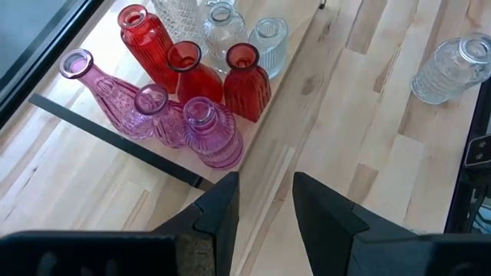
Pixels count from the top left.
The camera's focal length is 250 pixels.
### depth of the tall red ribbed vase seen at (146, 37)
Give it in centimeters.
roughly 28.6 cm

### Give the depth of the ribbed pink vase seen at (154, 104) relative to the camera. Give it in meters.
roughly 0.262 m

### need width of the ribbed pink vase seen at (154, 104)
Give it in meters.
roughly 0.040 m

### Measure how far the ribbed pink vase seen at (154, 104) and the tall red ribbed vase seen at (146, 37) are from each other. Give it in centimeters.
roughly 8.7 cm

